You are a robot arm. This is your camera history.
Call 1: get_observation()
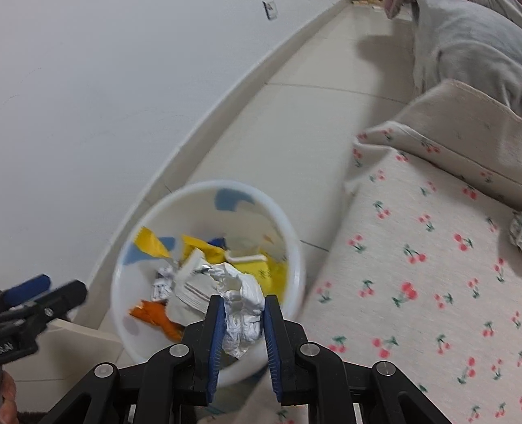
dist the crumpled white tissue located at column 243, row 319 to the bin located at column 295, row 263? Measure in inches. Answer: About 2.5 inches, straight-line.
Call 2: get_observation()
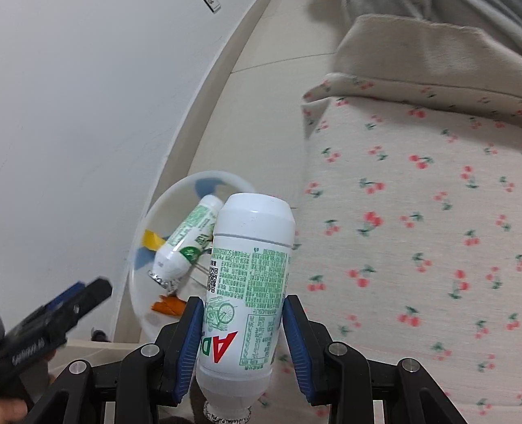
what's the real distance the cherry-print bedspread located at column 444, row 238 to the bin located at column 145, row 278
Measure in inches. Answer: Roughly 11.5 inches.
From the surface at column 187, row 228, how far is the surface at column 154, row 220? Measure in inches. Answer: Roughly 2.3 inches in a straight line.
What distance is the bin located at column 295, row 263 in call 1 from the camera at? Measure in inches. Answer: Roughly 6.7 inches.
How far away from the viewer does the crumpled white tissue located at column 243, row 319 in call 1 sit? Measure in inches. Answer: Roughly 4.7 inches.
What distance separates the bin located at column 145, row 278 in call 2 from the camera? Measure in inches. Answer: I'd say 10.2 inches.
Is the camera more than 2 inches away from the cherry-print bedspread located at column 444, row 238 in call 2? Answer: Yes
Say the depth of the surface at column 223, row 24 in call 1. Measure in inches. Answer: I'd estimate 25.0 inches.
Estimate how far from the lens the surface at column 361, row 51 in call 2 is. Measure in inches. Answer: 6.8 inches or so.
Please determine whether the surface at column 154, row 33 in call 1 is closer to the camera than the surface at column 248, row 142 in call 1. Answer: Yes
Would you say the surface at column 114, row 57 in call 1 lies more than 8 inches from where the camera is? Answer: Yes
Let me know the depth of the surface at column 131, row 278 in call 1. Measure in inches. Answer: I'd estimate 9.0 inches.
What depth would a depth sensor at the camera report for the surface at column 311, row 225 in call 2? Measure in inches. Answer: Around 7.3 inches.
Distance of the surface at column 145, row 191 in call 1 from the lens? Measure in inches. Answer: Roughly 23.8 inches.
